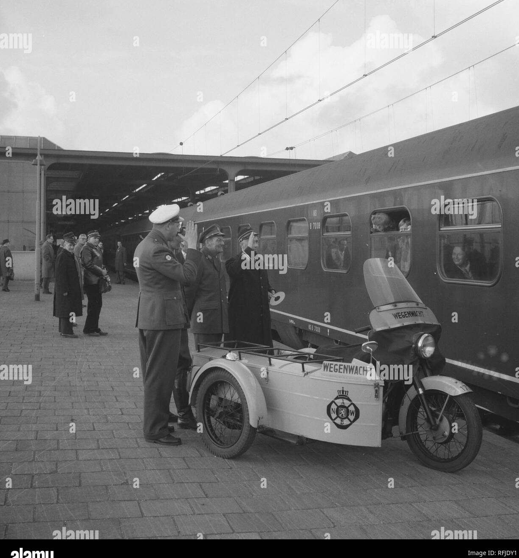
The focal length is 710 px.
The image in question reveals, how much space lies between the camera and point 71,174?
128 ft

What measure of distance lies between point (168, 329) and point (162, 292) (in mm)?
304

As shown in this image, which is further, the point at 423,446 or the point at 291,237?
the point at 291,237

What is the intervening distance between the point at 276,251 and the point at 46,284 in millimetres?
12999

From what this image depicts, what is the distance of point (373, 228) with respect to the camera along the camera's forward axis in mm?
8862

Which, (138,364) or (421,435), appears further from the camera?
(138,364)

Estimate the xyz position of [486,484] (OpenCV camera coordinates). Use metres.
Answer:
(1.55, 1.41, 4.85)

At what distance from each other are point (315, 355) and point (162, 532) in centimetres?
201

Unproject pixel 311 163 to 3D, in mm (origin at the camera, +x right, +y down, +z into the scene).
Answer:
(2493, -5526, 34074)

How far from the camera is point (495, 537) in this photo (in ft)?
12.9

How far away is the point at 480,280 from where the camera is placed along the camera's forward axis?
6628mm

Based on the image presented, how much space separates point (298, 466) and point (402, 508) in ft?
3.39

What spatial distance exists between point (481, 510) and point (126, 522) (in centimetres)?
214

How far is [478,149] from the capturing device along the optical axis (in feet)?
22.5

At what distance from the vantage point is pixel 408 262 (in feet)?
25.8

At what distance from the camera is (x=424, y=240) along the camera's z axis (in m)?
7.57

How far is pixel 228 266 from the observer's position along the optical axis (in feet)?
22.5

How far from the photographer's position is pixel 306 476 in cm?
500

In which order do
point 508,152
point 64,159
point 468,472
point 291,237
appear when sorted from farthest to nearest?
point 64,159 → point 291,237 → point 508,152 → point 468,472

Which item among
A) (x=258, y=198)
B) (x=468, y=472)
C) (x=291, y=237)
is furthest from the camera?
(x=258, y=198)

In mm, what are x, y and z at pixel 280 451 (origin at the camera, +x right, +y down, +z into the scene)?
(166, 1361, 5598)

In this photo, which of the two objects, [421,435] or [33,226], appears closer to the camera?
[421,435]

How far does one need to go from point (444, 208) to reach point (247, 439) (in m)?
3.44
